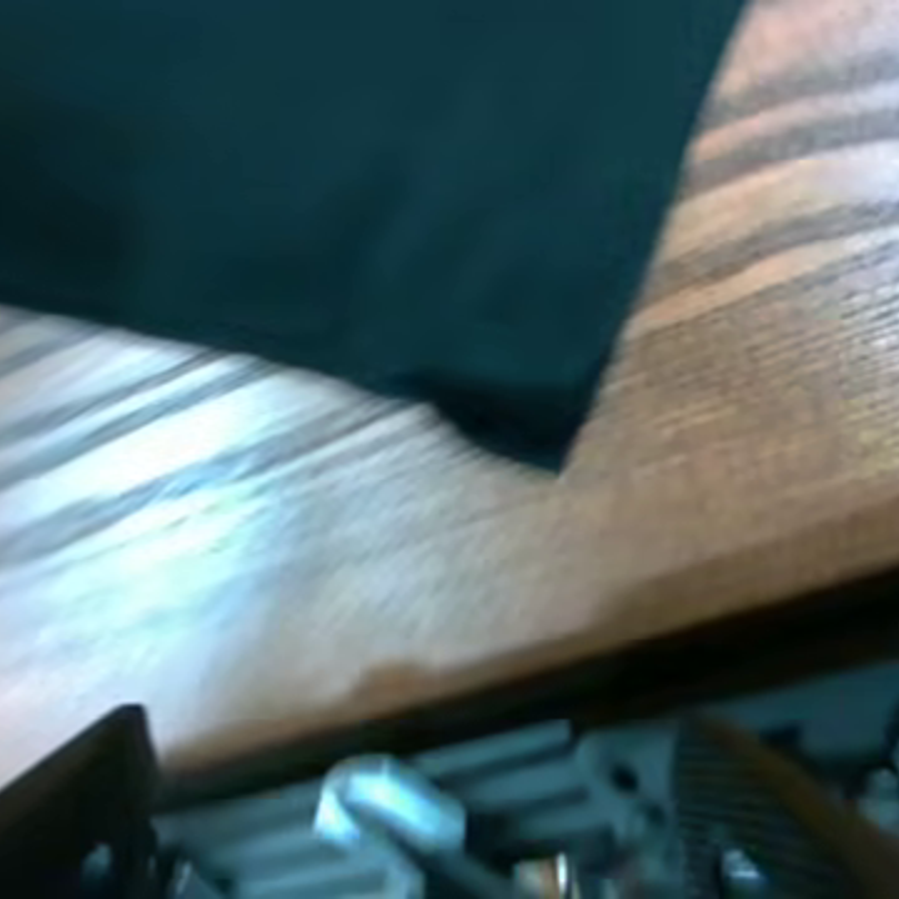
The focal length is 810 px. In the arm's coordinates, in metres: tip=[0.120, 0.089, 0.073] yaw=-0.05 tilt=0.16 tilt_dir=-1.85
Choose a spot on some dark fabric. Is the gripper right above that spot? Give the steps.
Dark fabric: pixel (335, 186)
Going straight down, the gripper lands at: (450, 383)
Offset right in the image ≈ -0.021 m
Offset up in the image ≈ 0.041 m
Image right, in the arm's axes = (cos(yaw), sin(yaw)) = (cos(-0.05), sin(-0.05)) = (0.999, -0.050)
Image up, in the arm's axes = (-sin(yaw), cos(yaw)) = (0.050, 0.999)
Move = offset right · image right + offset up · image up = -0.021 · (0.999, -0.050) + 0.041 · (0.050, 0.999) = (-0.019, 0.042) m
New position = tip + move = (0.120, 0.089) + (-0.019, 0.042) = (0.101, 0.131) m
Distance to move = √((-0.019)² + 0.042²) = 0.046 m
Lined up (within 0.02 m)? 0.046 ≥ 0.02, so no
